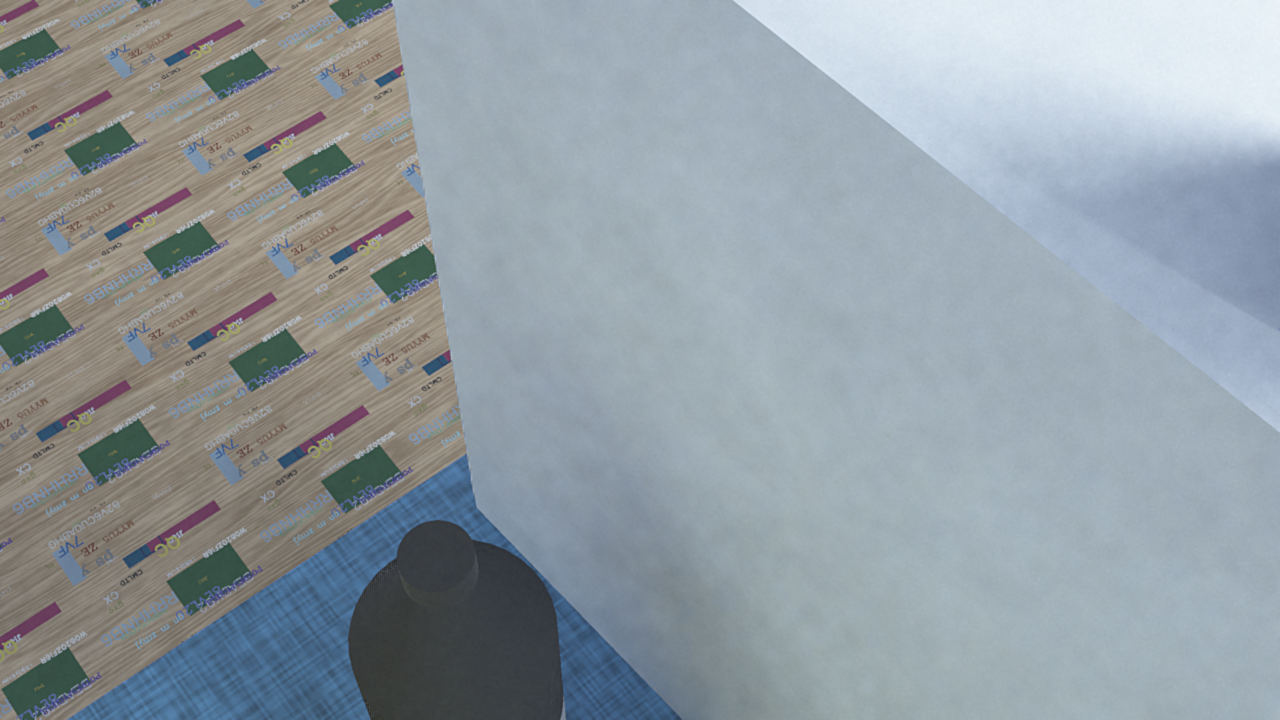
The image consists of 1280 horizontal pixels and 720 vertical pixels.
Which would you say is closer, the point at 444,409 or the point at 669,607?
the point at 669,607

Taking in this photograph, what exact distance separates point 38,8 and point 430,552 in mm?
1764

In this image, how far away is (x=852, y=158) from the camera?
1.528ft

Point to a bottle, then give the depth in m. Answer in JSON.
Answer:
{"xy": [456, 634], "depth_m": 0.673}

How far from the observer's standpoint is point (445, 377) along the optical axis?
1.917 m

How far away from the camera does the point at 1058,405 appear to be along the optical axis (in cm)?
46.1

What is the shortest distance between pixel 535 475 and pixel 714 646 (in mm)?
131

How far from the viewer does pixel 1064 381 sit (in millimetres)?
452

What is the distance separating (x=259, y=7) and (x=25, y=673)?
2.973 ft

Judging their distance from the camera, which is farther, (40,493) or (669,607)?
(40,493)

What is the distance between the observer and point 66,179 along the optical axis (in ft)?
6.738

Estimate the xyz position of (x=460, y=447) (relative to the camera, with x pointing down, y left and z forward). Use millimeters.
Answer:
(95, 195, 1871)

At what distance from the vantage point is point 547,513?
90.3cm

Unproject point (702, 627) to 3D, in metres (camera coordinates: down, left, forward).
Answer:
(0.127, -0.030, 0.817)

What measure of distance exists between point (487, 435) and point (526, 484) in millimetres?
33

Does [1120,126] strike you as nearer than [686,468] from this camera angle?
Yes

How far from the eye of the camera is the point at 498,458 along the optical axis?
2.990 ft

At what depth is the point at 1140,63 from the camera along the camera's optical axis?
453mm
